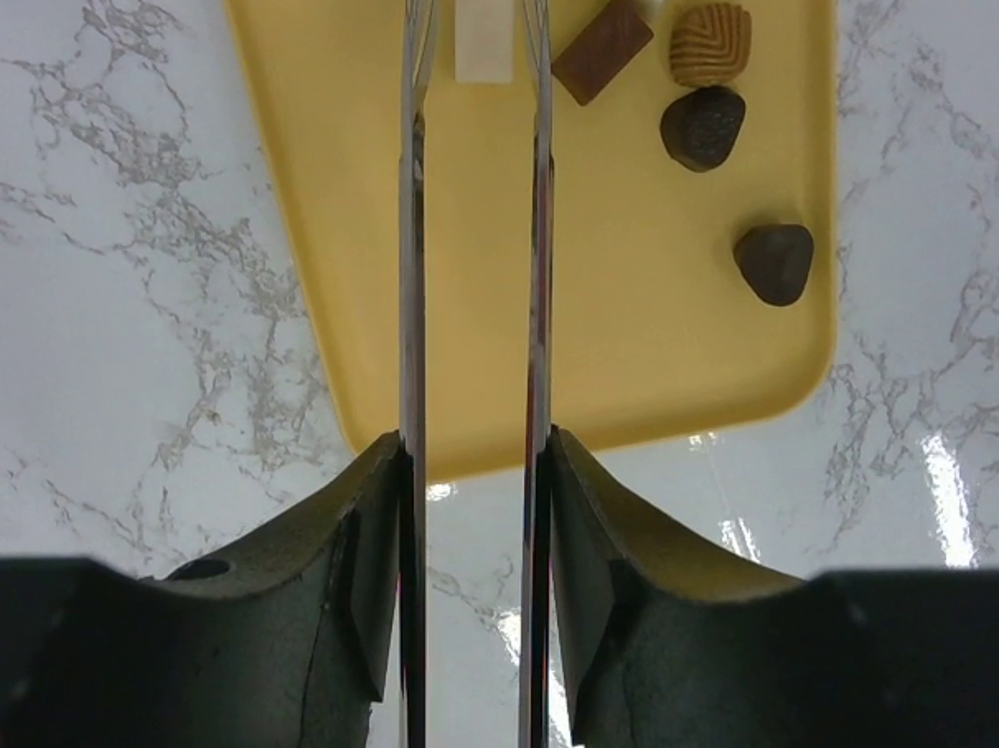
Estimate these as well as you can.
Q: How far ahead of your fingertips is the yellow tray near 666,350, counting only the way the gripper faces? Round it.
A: About 11 cm.
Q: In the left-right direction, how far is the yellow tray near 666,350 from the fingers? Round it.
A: 9 cm right or so.
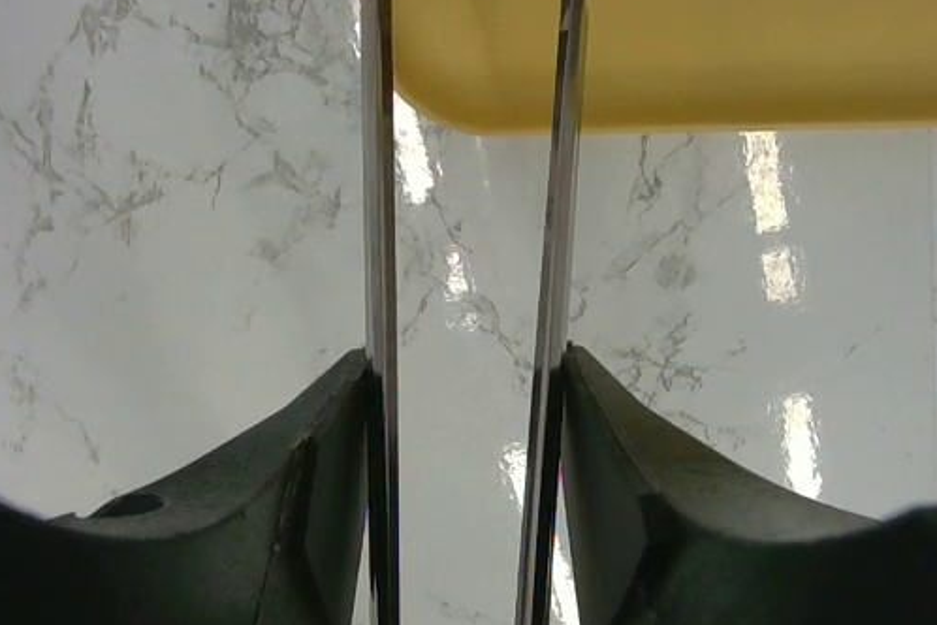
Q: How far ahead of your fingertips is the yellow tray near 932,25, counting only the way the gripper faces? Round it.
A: About 10 cm.
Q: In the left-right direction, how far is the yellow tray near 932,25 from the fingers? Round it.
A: 13 cm right or so.
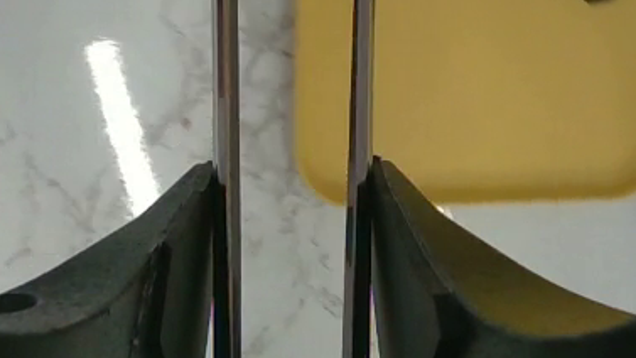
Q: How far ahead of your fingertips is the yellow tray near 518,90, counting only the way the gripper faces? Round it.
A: About 16 cm.
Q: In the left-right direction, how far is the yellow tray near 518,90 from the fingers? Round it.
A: 13 cm right or so.
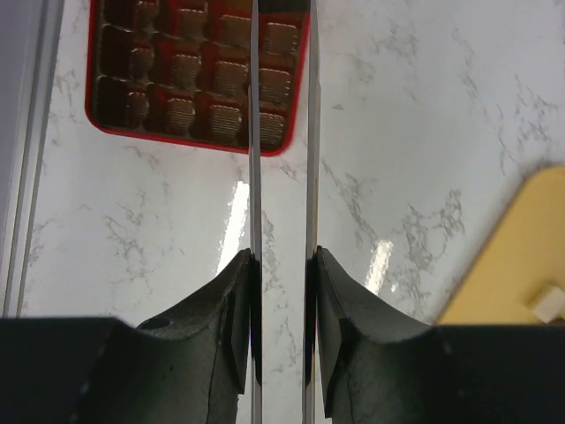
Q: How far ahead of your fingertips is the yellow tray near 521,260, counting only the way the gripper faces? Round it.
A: About 11 cm.
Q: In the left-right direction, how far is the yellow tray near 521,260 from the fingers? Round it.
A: 25 cm right or so.
